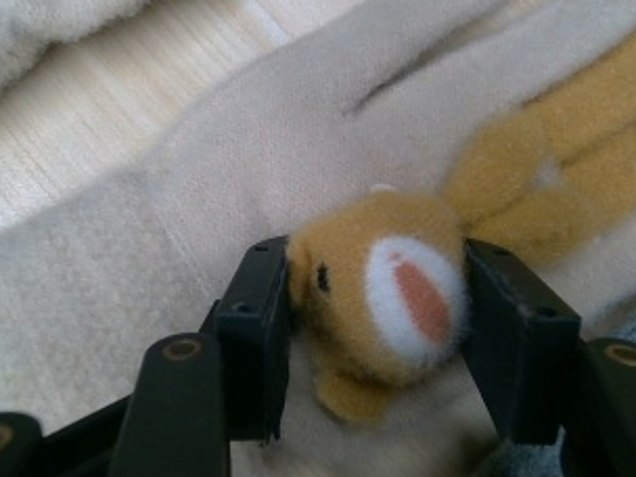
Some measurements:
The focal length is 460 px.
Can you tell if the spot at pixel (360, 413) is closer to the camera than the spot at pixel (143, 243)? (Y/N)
Y
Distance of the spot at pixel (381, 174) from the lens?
Around 9.2 cm
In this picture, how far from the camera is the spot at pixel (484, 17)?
Around 12.0 cm
